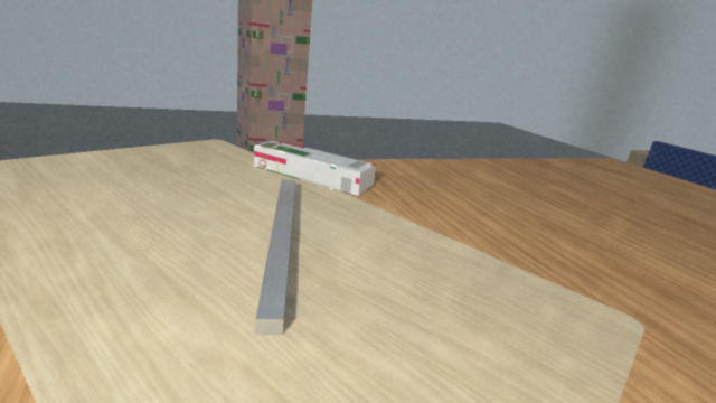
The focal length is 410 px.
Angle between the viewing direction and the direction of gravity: 69°
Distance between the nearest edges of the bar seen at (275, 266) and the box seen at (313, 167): 1.0 inches
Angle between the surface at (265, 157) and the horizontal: 90°
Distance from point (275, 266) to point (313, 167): 6.4 inches
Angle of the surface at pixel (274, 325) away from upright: 1°
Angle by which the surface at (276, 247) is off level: 0°
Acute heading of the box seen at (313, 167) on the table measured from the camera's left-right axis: 26°
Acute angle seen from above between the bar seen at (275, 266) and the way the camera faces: 9°
